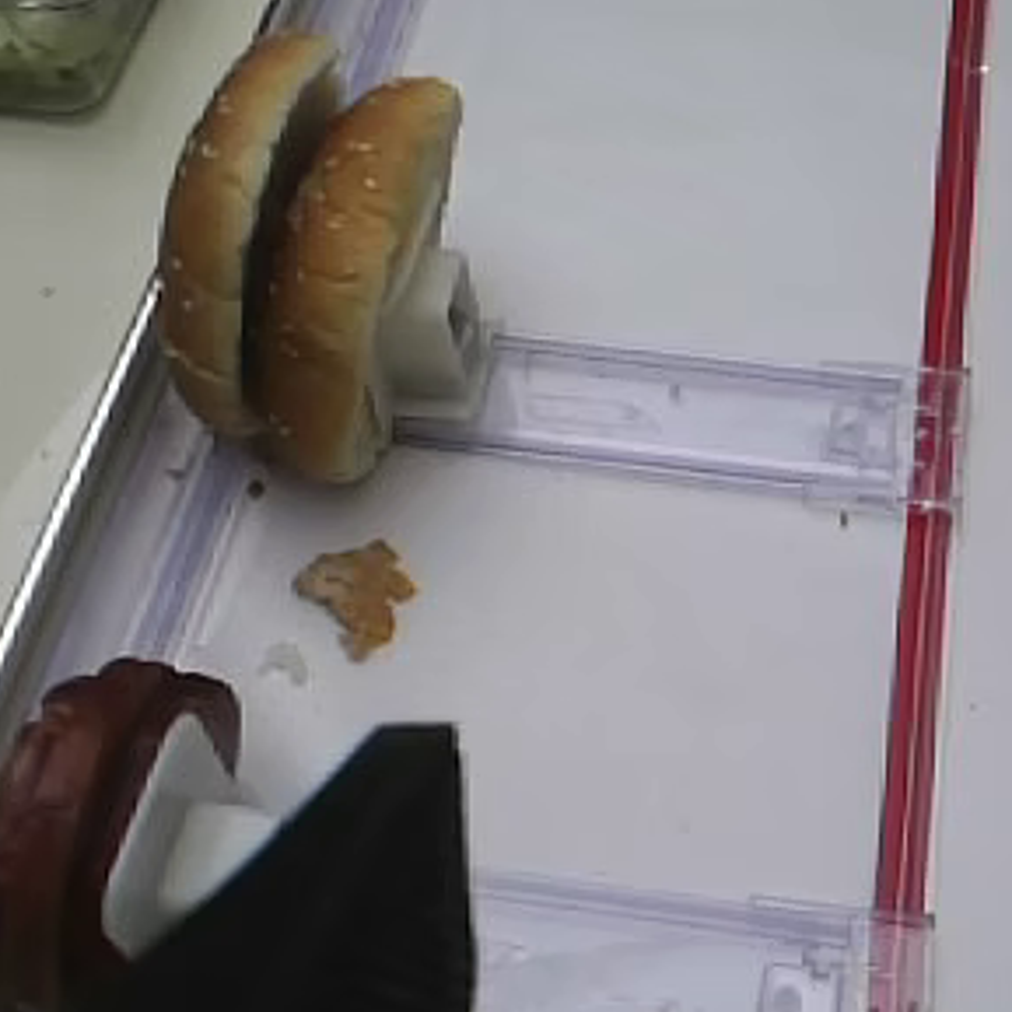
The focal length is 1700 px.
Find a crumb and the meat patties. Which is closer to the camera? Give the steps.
Crumb: pixel (358, 593), depth: about 37.6 cm
Meat patties: pixel (78, 828), depth: about 28.5 cm
Comparison: 28.5 < 37.6
Closer: meat patties
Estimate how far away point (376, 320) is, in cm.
34.5
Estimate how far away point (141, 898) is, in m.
0.285
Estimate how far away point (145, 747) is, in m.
0.291
